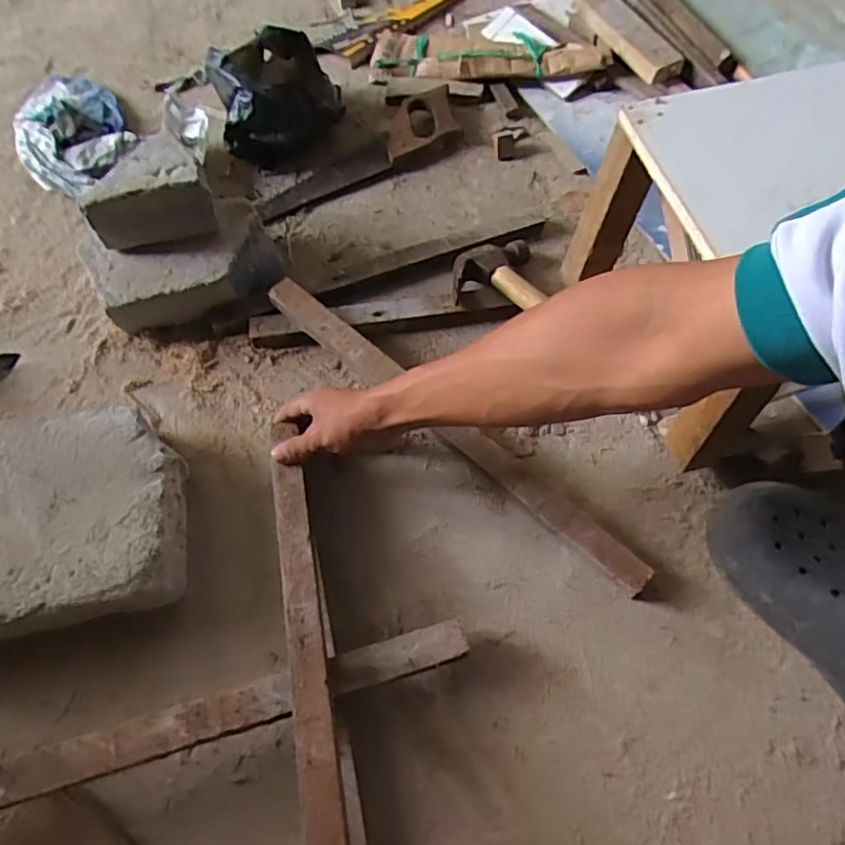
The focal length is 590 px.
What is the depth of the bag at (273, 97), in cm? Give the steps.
Opposite edges: (250, 40), (298, 153)
True size ≈ 16.9 cm
Apparent size = √((298 - 250)² + (153 - 40)²) = 123 px
Distance = focal length × true size / apparent size = 590 × 16.9 / 123 = 81.1 cm
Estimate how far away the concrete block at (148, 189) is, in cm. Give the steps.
Opposite edges: (101, 241), (202, 169)
True size ≈ 13.8 cm
Apparent size = √((202 - 101)² + (241 - 169)²) = 124 px
Distance = focal length × true size / apparent size = 590 × 13.8 / 124 = 65.7 cm
